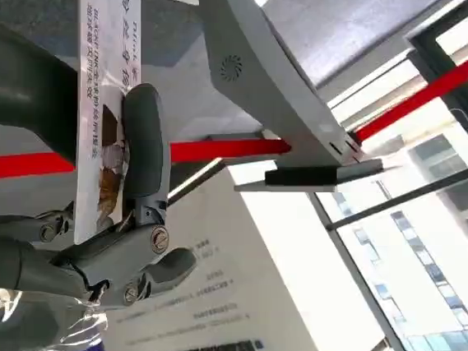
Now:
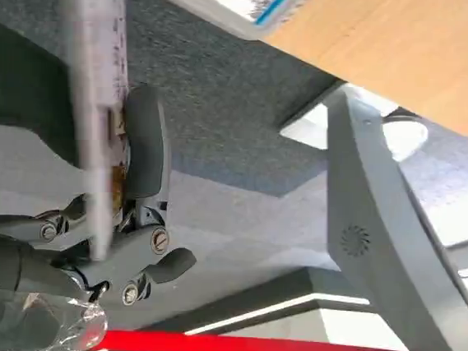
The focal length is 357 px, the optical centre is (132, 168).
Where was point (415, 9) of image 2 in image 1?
out of view
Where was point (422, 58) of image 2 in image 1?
out of view
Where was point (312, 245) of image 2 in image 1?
[209, 111]
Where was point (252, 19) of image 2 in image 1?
out of view
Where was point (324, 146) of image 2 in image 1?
[197, 1]
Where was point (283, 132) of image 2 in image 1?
out of view
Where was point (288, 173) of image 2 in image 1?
[173, 38]
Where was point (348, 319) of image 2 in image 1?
[249, 168]
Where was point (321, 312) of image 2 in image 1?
[229, 170]
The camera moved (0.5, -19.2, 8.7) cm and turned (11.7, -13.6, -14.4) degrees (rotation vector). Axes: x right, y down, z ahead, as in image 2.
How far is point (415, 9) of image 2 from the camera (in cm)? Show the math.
Match in image 1: out of view, so can't triangulate
Depth: about 16.9 cm
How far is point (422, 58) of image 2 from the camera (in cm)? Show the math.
Match in image 1: out of view, so can't triangulate
Depth: about 19.4 cm
